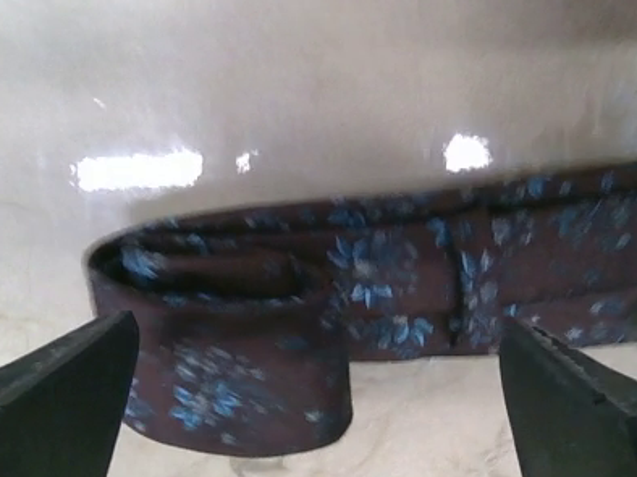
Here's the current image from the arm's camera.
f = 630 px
Input: Please report the distance between the lens and point x=164, y=4. I need it in mm. Roughly is fine.
Output: 184
Input: How much more depth does point x=379, y=476 have than point x=623, y=474 (mm)? Roughly is fine.
Output: 170
Input: Report the point-to-point distance between point x=21, y=31 and point x=164, y=4. I need it in mm. Roughly is fine.
Output: 44
